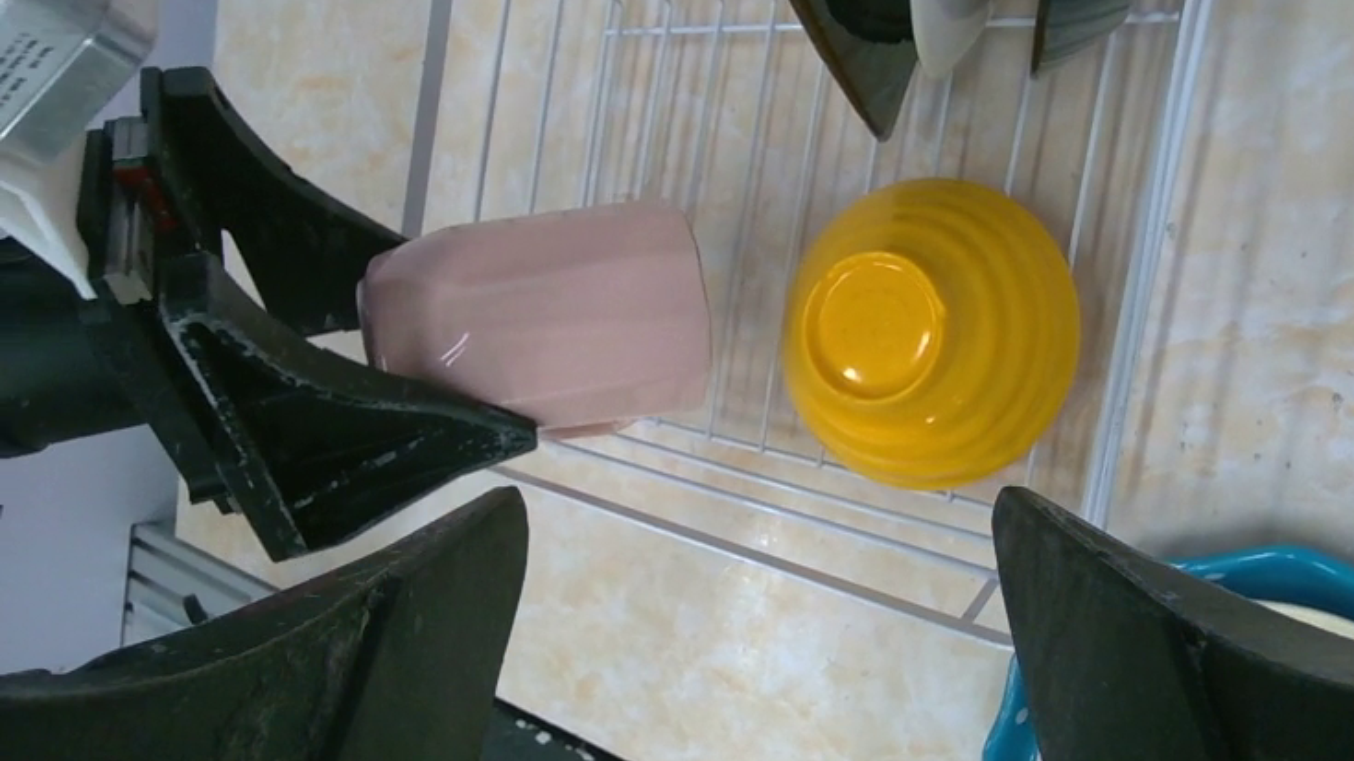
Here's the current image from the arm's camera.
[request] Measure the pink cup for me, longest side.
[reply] 11.0 cm
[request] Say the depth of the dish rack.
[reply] 42.4 cm
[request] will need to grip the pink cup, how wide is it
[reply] 7.6 cm
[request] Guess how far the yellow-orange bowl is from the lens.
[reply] 27.5 cm
